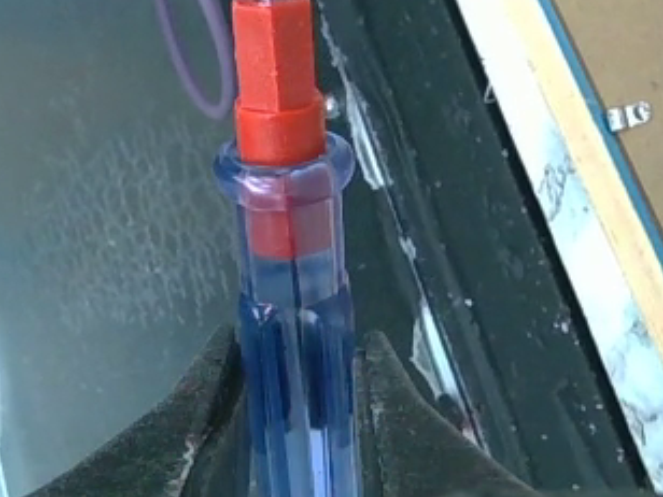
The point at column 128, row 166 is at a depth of 0.531 metres.
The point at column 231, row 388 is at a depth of 0.113 metres.
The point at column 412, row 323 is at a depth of 0.380 metres.
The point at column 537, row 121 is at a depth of 0.335 metres.
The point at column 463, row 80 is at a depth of 0.358 metres.
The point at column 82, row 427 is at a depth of 0.579 metres.
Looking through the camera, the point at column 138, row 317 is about 0.529 metres away.
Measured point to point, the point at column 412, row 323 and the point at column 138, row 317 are 0.216 metres apart.
